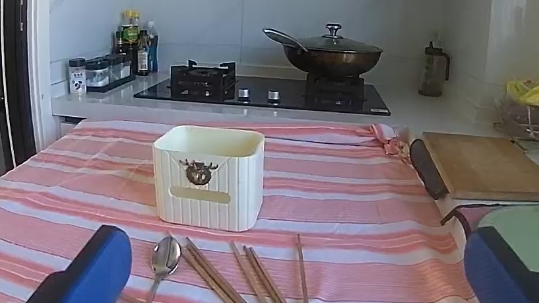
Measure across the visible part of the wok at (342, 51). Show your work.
Real size ≈ 29.5 cm
Edge pixels: (284, 51), (381, 51)
Size in the image = 381 - 284 = 97 px
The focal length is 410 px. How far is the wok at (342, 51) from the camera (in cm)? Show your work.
Distance from the camera = focal length · real size / size in the image = 410 · 29.5 / 97 = 124.7 cm
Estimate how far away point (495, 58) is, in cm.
103.6
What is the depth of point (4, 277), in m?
0.397
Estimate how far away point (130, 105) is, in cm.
106.3
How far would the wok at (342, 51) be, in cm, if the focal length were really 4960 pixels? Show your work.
Distance from the camera = focal length · real size / size in the image = 4960 · 29.5 / 97 = 1508.5 cm
